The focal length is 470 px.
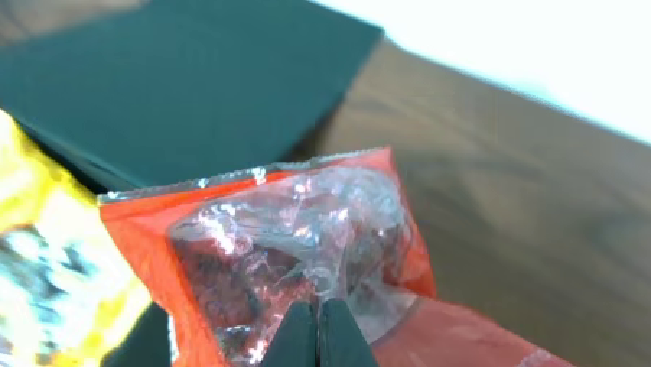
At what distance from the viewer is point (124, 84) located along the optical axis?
0.30 m

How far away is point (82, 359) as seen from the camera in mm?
240

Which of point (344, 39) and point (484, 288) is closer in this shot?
point (484, 288)

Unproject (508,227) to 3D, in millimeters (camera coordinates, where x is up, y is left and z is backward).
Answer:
(-29, -123, -321)

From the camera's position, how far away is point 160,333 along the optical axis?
22.7cm

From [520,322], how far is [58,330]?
0.861ft

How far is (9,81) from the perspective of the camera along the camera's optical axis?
0.27 metres

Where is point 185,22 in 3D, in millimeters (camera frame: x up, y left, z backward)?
(137, 119, -387)

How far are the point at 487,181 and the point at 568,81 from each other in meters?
0.13

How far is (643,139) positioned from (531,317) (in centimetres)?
17.6

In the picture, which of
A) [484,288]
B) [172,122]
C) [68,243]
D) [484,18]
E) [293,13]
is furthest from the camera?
[293,13]

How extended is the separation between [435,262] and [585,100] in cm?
20.7

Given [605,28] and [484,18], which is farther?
[484,18]

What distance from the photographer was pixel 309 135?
0.34 metres

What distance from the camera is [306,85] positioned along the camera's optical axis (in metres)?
0.36

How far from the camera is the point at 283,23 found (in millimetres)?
395

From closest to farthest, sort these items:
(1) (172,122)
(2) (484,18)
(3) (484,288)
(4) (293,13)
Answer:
(1) (172,122)
(3) (484,288)
(2) (484,18)
(4) (293,13)

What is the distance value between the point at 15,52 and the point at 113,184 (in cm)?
13.6

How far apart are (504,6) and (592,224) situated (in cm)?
17.3

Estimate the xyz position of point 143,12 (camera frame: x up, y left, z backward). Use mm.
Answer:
(146, 155, -388)

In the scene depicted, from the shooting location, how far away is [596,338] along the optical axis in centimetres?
29.0

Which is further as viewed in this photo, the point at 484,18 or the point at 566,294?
the point at 484,18

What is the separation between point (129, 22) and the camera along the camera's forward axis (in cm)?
36.7
